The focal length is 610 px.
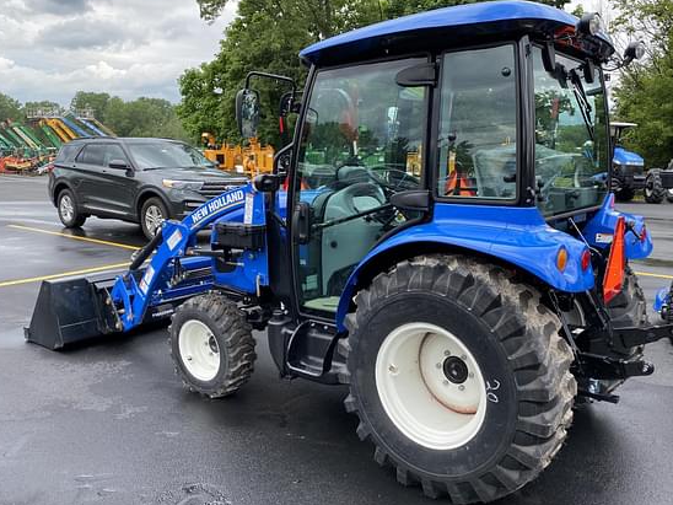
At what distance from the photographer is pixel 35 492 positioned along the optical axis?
318cm

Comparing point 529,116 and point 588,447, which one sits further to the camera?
point 588,447

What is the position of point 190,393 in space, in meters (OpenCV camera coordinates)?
(-1.04, 1.02, 4.42)

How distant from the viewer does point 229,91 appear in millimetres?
30804

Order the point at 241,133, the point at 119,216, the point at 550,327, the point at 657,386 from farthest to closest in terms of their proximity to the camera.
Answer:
1. the point at 119,216
2. the point at 657,386
3. the point at 241,133
4. the point at 550,327

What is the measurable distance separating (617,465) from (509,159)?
1.82 metres

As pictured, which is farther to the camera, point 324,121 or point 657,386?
point 657,386

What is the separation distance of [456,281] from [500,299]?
21cm

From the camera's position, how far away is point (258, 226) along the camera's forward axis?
398cm

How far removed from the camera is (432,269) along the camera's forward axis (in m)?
2.82

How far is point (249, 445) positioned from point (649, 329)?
7.59 ft

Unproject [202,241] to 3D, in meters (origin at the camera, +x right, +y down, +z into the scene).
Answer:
(-1.22, -0.10, 5.58)

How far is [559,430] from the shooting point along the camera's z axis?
8.71 feet

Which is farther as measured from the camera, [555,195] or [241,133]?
[241,133]

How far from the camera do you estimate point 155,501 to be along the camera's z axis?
306cm

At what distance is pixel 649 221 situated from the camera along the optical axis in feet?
47.5

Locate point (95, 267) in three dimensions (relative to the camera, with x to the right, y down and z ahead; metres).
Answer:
(-3.43, 0.21, 8.82)

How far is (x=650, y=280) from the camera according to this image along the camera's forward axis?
7.71 meters

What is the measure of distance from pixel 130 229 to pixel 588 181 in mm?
11119

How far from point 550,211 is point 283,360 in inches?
70.6

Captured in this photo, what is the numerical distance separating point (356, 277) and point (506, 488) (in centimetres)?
126

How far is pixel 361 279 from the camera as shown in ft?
10.9

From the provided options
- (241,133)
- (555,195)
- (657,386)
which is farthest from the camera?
(657,386)
